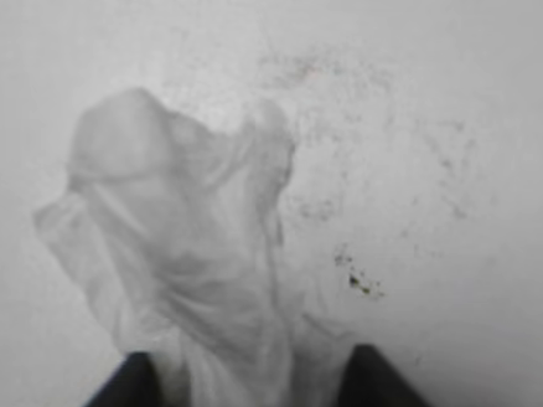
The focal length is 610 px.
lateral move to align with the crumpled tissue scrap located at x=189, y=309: left: 0.4 inches
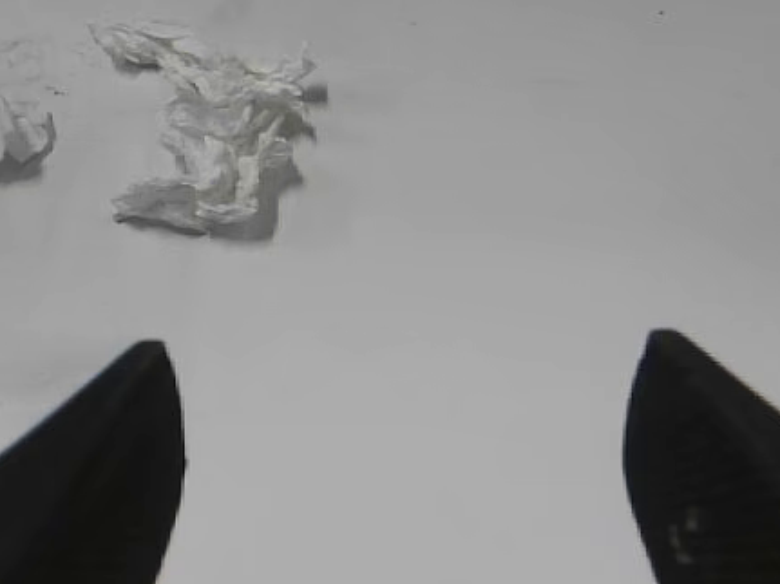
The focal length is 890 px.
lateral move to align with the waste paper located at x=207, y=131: left: 3.4 inches
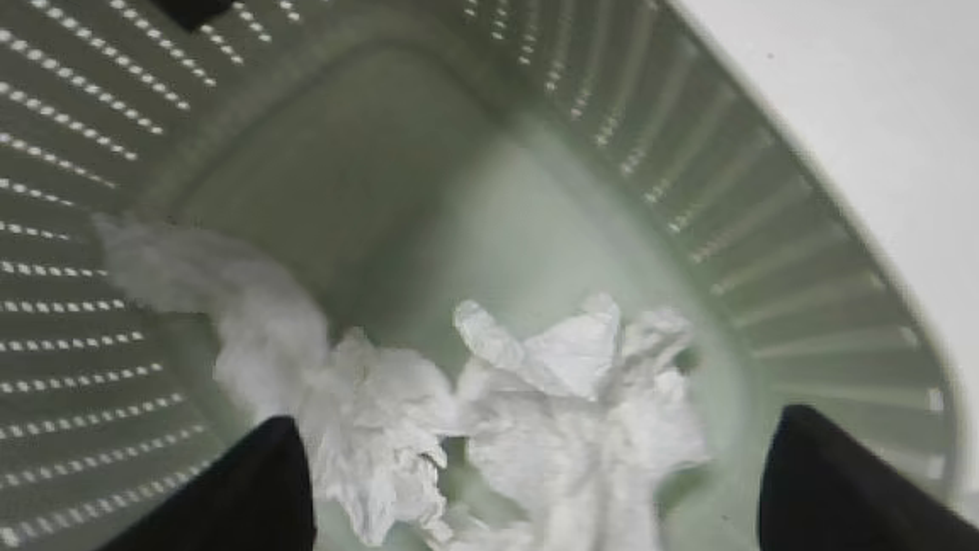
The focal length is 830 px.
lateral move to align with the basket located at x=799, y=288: right: 3.2 inches
